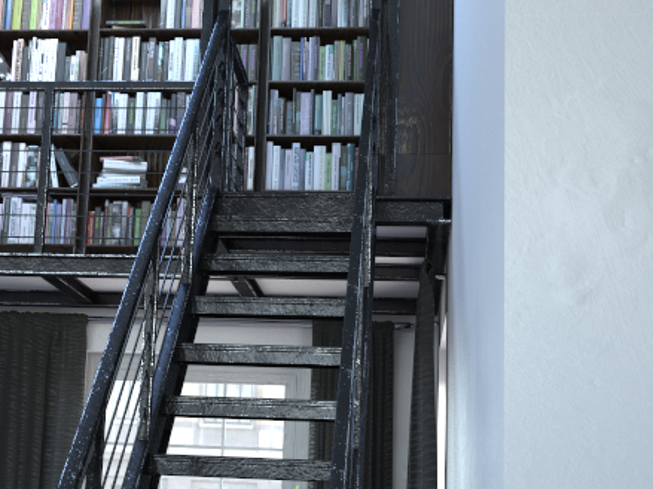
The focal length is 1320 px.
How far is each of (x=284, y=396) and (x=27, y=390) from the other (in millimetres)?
1322

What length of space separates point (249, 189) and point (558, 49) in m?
4.53

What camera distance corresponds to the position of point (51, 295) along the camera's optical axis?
22.3 ft

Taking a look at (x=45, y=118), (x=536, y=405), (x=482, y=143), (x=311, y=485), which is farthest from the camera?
(x=311, y=485)

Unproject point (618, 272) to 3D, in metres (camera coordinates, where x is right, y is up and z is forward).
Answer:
(0.44, -0.04, 2.05)

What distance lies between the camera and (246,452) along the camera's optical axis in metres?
6.76

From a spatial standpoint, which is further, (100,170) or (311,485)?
(100,170)

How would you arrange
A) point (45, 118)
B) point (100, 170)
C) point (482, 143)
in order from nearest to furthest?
point (482, 143)
point (45, 118)
point (100, 170)

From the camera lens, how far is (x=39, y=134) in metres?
6.73

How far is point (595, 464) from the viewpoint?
1.99 m

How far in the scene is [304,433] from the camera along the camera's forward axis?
21.7 ft

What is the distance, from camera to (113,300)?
6764 millimetres

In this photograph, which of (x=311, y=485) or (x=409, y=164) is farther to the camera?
(x=311, y=485)

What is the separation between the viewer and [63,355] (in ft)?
21.8

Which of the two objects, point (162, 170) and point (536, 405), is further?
point (162, 170)

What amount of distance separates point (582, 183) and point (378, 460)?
4.51 metres

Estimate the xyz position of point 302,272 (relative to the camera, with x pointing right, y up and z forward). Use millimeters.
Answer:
(-82, -95, 4447)

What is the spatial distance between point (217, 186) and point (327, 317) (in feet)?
2.43

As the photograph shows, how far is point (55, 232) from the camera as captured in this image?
663 centimetres

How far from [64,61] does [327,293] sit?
6.04 ft

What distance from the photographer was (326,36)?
686cm

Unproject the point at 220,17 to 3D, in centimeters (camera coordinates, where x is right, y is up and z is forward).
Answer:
(-39, 84, 485)

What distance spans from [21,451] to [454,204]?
3.13m
